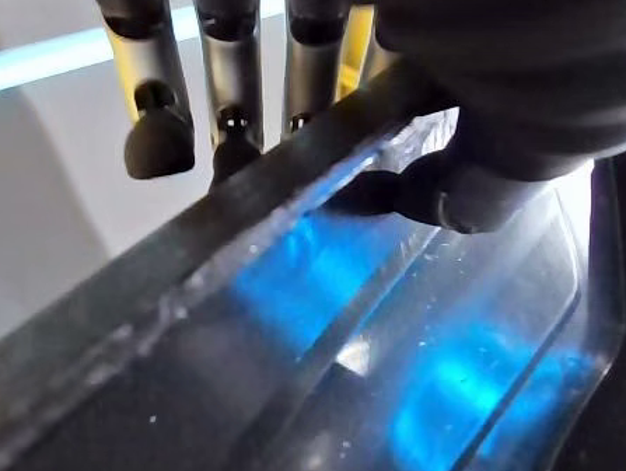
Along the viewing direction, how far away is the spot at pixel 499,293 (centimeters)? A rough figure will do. 16
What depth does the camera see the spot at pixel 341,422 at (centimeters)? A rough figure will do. 11
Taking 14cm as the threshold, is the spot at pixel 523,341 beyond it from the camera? Yes.
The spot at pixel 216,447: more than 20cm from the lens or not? No.
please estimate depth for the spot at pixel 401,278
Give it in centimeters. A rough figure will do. 12
